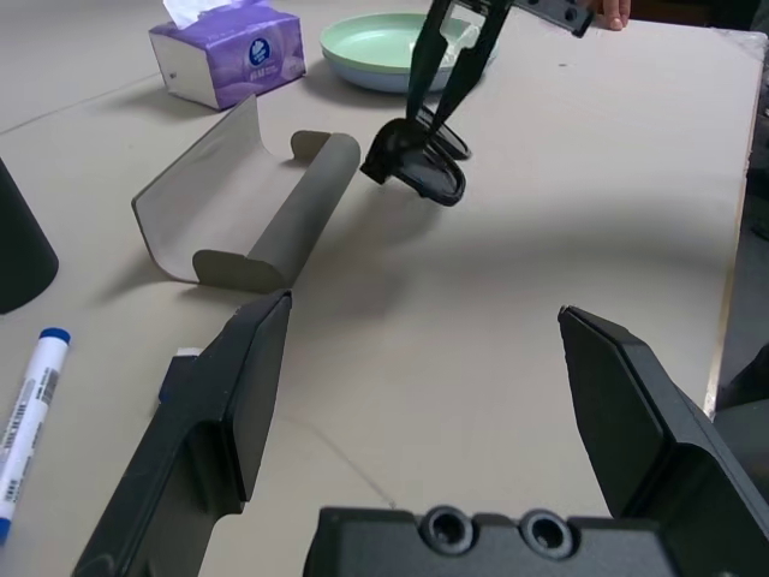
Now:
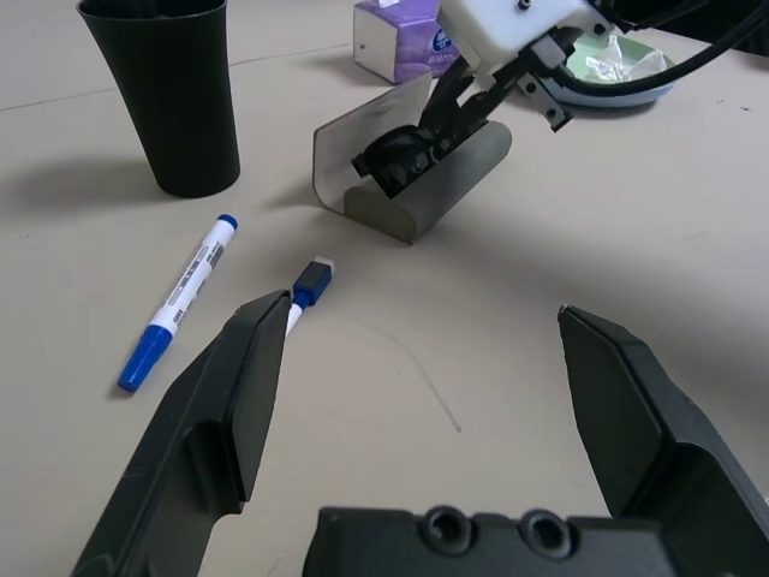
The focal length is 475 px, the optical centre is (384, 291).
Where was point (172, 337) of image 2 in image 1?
[10, 521]
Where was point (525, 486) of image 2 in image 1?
hidden
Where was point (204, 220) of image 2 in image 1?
[22, 344]
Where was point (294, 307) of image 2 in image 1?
hidden
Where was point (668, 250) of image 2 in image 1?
[542, 228]
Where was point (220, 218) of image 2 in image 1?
[43, 335]
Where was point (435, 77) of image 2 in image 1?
[262, 94]
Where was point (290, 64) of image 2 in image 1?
[92, 111]
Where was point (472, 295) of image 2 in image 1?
[366, 338]
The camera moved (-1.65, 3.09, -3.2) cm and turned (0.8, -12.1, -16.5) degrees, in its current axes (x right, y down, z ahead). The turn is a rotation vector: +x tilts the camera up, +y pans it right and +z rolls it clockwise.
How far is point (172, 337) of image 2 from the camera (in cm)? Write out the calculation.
In image 1: (10, 521)
Lens distortion: small
Without the rotation = (10, 521) rotated by (-0.8, 12.1, 16.5) degrees = (107, 410)
Parallax in y = 410 - 337 = 73 px
Pixels from centre = 410 - 291 = 119 px
Depth = (focal length · move down - pixels from centre · move ahead) / parallax = (475 · 3.09 - 119 · (-3.2)) / 73 = (1467.75 - (-380.8)) / 73 = 1848.55 / 73 = 25.3 cm
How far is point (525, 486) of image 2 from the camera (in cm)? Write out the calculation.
In image 1: hidden, so can't triangulate
Depth ≈ 20.9 cm
